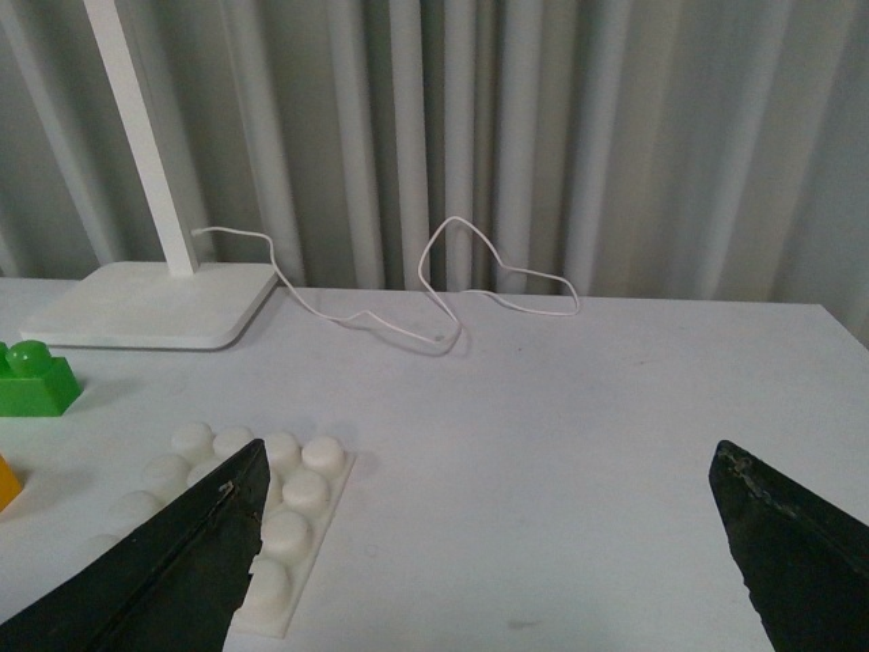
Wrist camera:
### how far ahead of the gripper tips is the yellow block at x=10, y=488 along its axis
~173 mm

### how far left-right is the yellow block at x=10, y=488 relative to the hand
284 mm to the left

